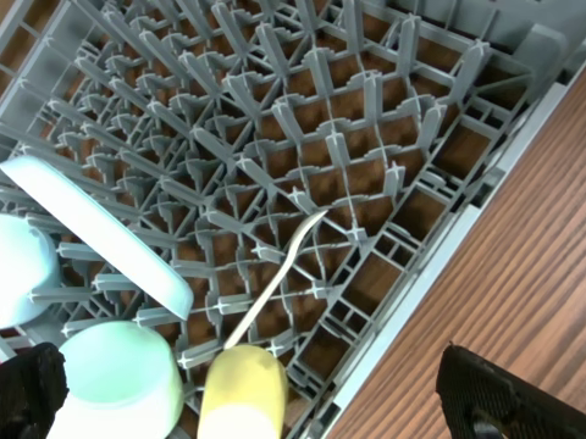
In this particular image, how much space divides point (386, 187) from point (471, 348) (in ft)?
0.517

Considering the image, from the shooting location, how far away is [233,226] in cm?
36.8

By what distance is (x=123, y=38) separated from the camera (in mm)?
445

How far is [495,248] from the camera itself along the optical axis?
0.361 metres

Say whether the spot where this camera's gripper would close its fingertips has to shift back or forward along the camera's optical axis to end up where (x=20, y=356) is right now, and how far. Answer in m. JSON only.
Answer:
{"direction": "back", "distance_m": 0.019}

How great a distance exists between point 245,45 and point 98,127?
0.178m

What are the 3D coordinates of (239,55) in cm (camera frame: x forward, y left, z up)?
(41.9, 5.7, 17.6)

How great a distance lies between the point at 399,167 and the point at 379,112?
0.092 meters

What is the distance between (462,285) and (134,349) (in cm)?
28.7

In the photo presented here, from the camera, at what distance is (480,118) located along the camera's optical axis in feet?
1.192

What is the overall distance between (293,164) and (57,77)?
1.037ft

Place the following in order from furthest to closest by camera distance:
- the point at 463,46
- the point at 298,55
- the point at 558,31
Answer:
the point at 298,55 > the point at 463,46 > the point at 558,31

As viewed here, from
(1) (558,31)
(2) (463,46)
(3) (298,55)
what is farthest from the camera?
(3) (298,55)

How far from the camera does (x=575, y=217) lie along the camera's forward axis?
0.352 metres

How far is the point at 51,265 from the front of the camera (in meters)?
0.370

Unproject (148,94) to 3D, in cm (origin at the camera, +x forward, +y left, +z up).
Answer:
(44.0, 16.7, 14.4)

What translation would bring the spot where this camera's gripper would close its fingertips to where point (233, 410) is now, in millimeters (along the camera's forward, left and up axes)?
(180, 31, -100)

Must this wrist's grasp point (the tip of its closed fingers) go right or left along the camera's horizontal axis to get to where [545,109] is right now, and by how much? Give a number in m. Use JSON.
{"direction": "right", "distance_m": 0.171}

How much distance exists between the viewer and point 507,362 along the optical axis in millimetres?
347

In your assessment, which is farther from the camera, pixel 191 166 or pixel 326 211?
pixel 191 166

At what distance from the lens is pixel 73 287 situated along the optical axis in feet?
1.311

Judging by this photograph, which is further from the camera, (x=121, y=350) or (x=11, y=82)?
(x=11, y=82)

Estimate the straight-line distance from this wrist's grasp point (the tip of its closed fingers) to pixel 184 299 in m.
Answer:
0.201

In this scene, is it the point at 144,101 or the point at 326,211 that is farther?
the point at 144,101

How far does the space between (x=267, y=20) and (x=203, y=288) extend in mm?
294

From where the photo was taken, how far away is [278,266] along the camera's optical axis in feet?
1.248

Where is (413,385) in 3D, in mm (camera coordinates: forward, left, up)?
(357, -104, -145)
